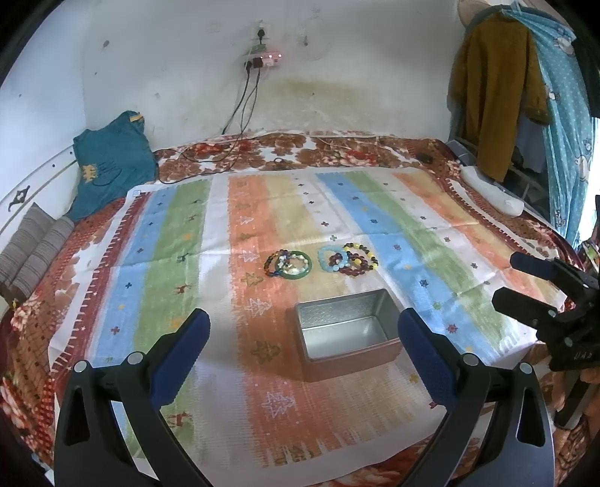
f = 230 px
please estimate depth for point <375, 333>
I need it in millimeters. about 338 millimeters
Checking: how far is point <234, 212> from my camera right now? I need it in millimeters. about 591 millimeters
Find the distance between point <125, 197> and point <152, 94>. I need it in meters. about 0.559 meters
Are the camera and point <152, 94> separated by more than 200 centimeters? no
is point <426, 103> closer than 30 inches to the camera no
